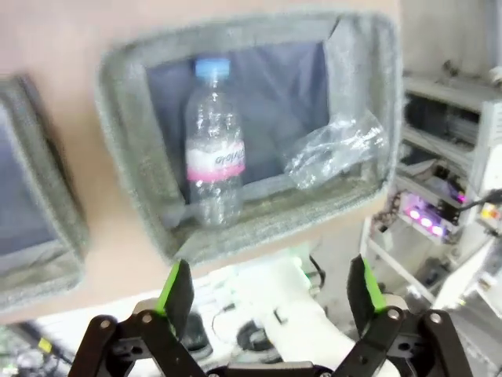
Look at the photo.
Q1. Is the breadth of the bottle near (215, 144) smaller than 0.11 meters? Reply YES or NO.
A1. YES.

